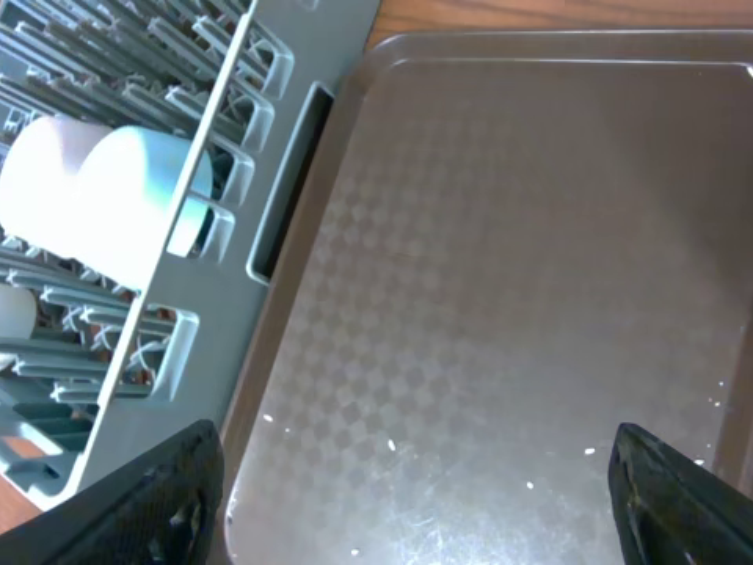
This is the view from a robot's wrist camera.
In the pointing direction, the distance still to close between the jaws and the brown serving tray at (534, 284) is 196 mm.
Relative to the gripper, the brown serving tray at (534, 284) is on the right.
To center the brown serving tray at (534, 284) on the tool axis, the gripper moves 71 mm to the right and 54 mm down.
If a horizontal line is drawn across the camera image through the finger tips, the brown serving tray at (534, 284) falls above it.
